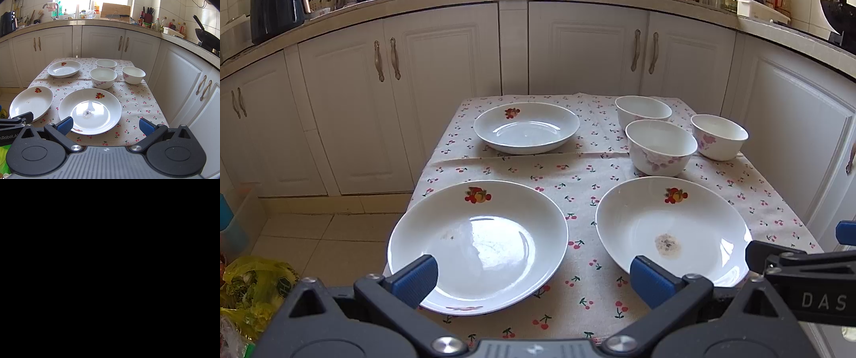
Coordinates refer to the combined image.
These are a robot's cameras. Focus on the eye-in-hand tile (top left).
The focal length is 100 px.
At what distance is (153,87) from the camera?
3.439 ft

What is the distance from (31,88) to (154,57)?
1.08m

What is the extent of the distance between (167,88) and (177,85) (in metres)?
0.12

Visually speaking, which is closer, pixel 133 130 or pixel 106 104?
pixel 133 130

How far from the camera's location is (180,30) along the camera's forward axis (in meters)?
0.85

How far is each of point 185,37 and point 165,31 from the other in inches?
16.72

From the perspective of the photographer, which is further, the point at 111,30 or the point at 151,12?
the point at 151,12

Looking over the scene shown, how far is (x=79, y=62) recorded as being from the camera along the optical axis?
621 mm

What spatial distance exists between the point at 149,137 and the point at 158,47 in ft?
3.52

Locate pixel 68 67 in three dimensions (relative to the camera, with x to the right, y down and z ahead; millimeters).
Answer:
(-219, -151, 537)

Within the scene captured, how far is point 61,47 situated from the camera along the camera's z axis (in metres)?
0.82

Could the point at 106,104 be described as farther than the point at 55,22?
No

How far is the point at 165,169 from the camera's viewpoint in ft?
0.11

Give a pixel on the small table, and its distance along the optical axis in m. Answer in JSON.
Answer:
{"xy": [139, 108], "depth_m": 0.342}

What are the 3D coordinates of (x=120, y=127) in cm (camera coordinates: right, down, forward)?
(3.9, 9.2, 28.0)

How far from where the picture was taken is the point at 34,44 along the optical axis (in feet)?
2.43

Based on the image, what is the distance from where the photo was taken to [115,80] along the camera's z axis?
0.47m

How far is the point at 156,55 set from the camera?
928 millimetres
